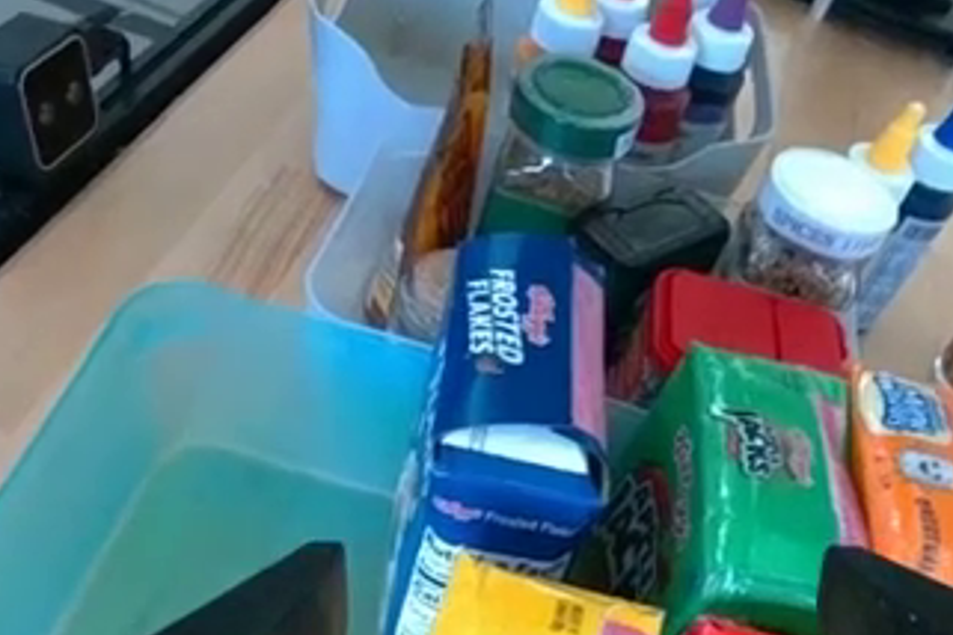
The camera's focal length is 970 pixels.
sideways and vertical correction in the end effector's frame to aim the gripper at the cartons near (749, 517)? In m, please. 0.04 m right, 0.03 m down
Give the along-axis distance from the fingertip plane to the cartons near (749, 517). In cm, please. 9 cm
